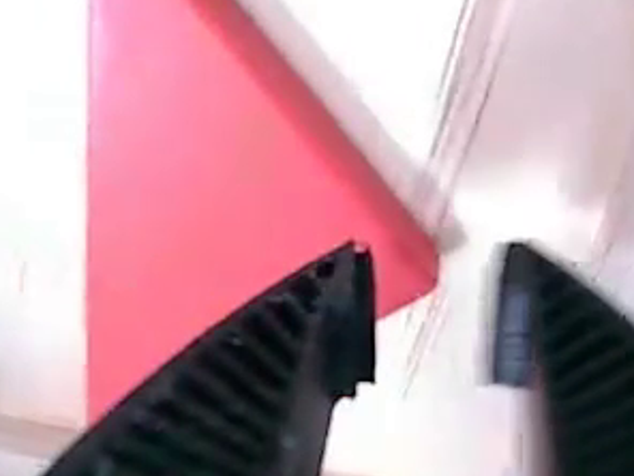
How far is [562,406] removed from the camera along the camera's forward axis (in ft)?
0.321

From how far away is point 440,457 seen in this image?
0.565 feet

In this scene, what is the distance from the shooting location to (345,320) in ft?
0.397

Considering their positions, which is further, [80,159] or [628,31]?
[80,159]

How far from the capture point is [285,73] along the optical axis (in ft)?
0.448

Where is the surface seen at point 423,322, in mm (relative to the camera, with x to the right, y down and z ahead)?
(17, 14, 158)

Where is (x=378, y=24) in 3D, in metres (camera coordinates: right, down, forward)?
(0.008, -0.029, 0.131)

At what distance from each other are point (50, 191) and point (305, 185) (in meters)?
0.040

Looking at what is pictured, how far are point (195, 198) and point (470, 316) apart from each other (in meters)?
0.047

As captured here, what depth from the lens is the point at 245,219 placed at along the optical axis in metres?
0.148

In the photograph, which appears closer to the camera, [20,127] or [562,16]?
[562,16]

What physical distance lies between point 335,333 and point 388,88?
37mm

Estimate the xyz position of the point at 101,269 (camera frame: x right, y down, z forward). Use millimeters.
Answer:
(-33, 5, 158)

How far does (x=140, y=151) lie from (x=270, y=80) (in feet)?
0.075

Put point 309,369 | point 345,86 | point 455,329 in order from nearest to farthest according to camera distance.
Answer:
point 309,369 → point 345,86 → point 455,329

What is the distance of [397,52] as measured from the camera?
133mm

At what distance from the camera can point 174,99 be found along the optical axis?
0.138 meters

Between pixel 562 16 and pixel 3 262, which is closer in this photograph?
pixel 562 16

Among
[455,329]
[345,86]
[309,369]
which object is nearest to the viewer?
[309,369]

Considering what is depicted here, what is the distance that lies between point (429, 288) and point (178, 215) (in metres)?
0.039

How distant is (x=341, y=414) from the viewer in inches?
6.70

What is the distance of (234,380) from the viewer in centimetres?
10.7
